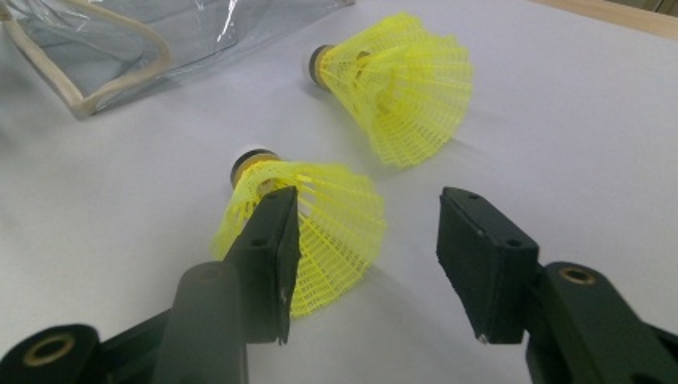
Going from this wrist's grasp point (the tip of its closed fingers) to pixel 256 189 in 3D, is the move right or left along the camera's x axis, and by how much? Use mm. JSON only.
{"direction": "left", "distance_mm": 38}

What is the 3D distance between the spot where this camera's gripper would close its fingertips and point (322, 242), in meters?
0.050

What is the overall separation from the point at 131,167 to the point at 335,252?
0.130 m

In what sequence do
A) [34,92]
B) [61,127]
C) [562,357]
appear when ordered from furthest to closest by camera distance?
[34,92], [61,127], [562,357]

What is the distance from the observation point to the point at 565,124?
20.4 centimetres

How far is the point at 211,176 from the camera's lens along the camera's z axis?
190mm

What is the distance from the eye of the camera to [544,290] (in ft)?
0.213

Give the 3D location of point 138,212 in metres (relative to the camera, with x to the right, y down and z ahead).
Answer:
(-0.101, 0.010, 0.175)

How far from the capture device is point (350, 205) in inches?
6.03

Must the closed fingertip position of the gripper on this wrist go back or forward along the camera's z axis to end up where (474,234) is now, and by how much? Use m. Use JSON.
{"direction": "back", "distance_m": 0.034}

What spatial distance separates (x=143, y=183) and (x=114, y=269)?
2.04 inches

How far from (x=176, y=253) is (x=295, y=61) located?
16.9 cm

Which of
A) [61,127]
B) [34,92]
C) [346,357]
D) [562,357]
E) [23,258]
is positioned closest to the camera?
[562,357]

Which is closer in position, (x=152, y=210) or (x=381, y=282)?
(x=381, y=282)

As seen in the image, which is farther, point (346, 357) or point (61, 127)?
point (61, 127)

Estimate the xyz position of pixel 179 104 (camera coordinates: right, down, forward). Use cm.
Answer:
(-10.7, -5.8, 23.4)

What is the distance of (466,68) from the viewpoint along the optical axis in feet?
0.577

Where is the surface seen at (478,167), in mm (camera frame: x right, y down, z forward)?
(75, -13, 185)

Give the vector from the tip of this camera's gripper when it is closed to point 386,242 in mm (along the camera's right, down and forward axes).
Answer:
(13, 17, 46)

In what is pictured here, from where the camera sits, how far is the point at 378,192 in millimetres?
177

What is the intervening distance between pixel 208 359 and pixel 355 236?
108 millimetres

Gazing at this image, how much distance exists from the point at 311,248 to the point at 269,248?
85 millimetres

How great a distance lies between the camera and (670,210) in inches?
6.40

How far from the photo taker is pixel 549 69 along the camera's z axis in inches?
9.49

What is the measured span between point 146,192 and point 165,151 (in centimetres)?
3.2

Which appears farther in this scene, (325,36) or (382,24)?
(325,36)

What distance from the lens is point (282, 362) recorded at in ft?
0.419
